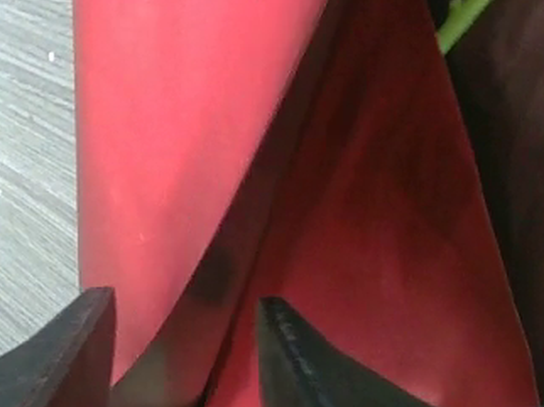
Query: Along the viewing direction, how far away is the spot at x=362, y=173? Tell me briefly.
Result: Approximately 17.0 cm.
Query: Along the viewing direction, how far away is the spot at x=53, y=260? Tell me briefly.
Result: Approximately 27.2 cm.
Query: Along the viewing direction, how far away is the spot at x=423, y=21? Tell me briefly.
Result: Approximately 16.2 cm.
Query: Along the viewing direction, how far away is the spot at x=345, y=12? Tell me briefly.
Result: Approximately 16.1 cm.
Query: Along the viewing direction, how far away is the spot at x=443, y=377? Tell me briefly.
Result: Approximately 16.7 cm.
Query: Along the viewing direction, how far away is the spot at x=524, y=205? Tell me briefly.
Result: Approximately 16.3 cm.
